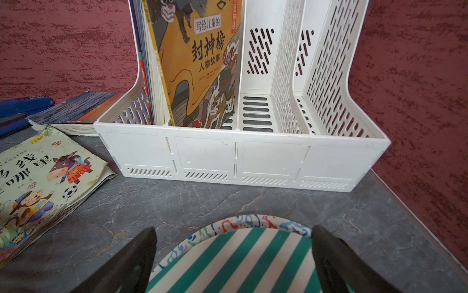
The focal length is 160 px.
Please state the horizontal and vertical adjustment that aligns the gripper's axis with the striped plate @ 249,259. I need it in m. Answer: 0.01 metres right, 0.07 metres down
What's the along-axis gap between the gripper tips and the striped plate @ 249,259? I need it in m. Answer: Approx. 0.03 metres
